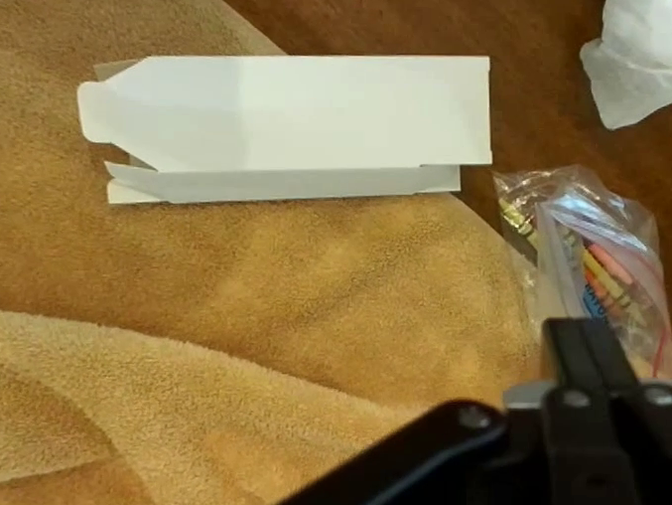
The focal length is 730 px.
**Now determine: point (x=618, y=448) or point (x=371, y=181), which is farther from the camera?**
point (x=371, y=181)

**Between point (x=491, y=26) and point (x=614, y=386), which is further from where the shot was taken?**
point (x=491, y=26)

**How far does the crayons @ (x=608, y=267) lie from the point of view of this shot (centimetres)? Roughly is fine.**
40

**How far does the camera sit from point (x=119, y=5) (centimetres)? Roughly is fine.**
40

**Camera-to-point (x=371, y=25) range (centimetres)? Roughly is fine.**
40

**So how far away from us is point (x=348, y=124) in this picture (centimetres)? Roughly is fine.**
37

